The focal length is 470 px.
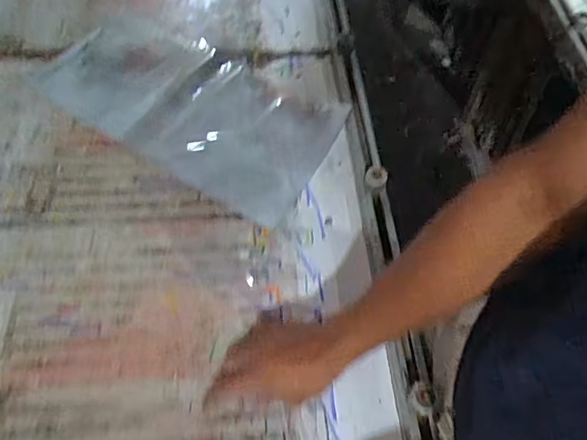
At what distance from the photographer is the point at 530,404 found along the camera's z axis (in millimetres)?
312

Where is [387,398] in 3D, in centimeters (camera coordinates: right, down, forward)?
(10.6, 20.2, 52.8)

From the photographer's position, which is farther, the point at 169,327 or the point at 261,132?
the point at 261,132

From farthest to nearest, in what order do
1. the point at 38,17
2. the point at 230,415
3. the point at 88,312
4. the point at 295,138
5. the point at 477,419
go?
the point at 38,17
the point at 295,138
the point at 88,312
the point at 230,415
the point at 477,419

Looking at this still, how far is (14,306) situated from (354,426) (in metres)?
0.434

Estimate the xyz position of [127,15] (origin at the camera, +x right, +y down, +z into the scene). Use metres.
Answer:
(-0.294, -0.362, 0.826)

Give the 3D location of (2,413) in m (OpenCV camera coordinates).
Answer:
(-0.316, 0.210, 0.508)

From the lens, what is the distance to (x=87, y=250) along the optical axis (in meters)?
0.622

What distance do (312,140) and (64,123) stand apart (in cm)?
38.3

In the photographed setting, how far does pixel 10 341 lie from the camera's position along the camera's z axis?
0.549 m

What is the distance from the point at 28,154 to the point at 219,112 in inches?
11.19

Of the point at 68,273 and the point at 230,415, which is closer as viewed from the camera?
the point at 230,415

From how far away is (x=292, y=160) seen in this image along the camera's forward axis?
72.1cm

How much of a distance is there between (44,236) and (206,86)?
13.35 inches

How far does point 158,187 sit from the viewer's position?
26.70 inches

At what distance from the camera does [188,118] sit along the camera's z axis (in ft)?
2.416

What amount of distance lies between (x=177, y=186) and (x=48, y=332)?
0.833 feet

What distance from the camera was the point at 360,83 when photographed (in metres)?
0.799

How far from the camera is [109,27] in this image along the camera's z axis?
0.833 metres

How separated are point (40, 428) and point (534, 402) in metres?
0.488

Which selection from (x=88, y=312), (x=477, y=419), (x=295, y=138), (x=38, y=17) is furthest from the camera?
(x=38, y=17)

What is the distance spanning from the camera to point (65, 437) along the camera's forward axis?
0.506 meters

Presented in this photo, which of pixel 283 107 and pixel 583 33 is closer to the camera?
pixel 283 107
